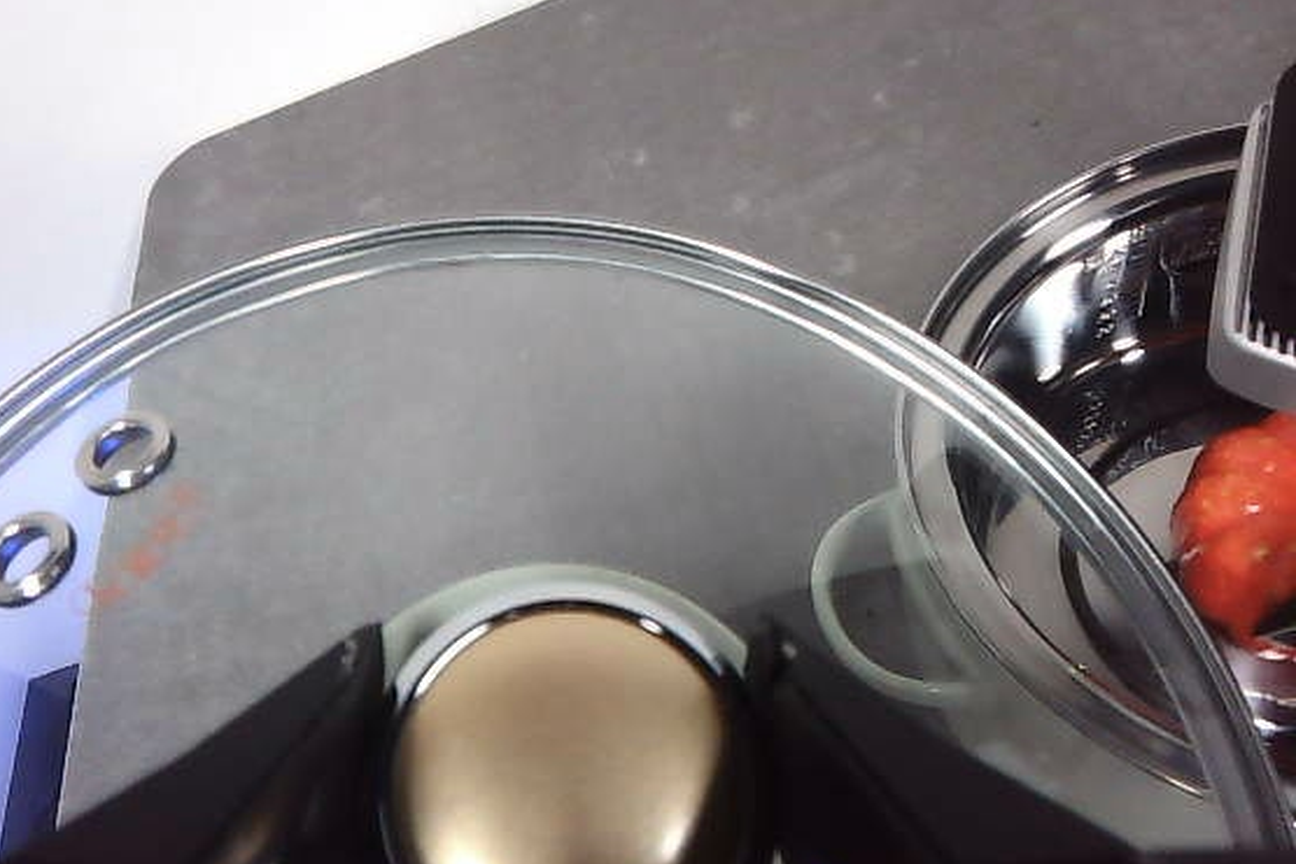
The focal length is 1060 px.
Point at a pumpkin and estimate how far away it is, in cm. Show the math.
Position in the image: (1245, 525)
Edges: (1233, 432), (1233, 641)
Size in pixels = 641 - 432 = 209 px
Physical size ~ 7.1 cm
Distance = focal length * physical size / size in pixels = 1060 * 7.1 / 209 = 36.0 cm
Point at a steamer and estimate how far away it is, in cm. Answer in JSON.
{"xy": [1075, 385], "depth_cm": 40.3}
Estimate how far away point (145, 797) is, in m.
0.088
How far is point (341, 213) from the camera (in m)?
0.756
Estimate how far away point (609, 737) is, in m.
0.111
